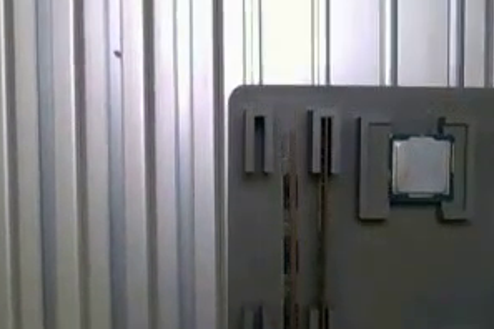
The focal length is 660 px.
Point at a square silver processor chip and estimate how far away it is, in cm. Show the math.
Position in the image: (419, 157)
Edges: (421, 137), (421, 198)
Size in the image = 198 - 137 = 61 px
Physical size ≈ 3.4 cm
Distance from the camera = focal length * physical size / size in the image = 660 * 3.4 / 61 = 36.8 cm
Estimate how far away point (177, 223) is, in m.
0.38
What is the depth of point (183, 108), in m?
0.38
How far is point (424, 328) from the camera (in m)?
0.38
